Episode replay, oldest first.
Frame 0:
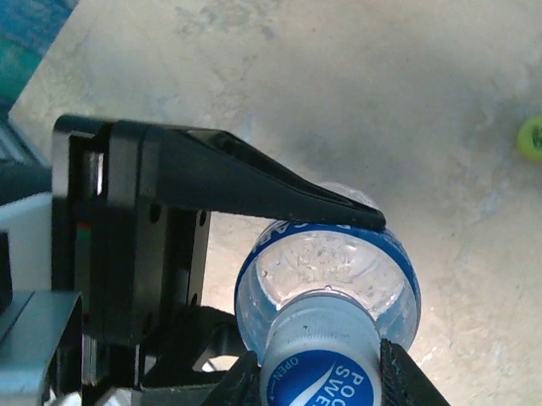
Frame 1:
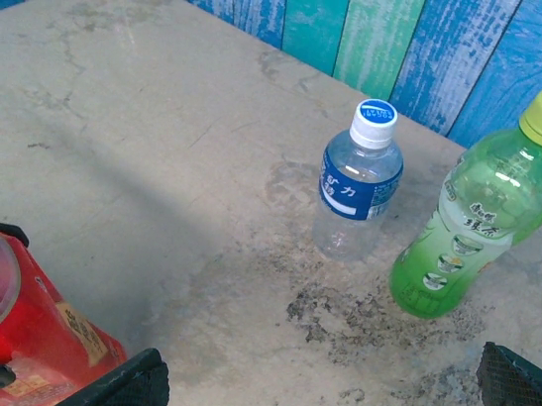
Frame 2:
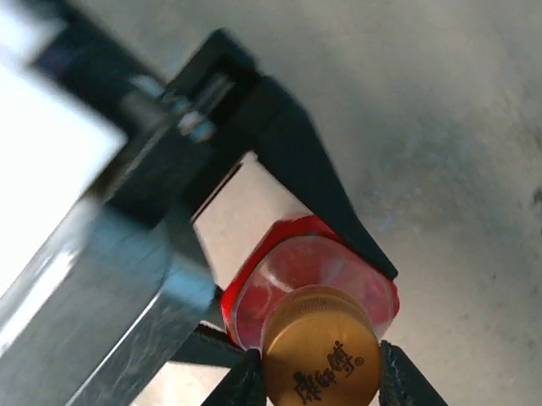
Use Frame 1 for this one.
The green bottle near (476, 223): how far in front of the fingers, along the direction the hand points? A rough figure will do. In the gripper's forward direction, the gap from the tips to the green bottle near (476, 223) measures 0.15m.
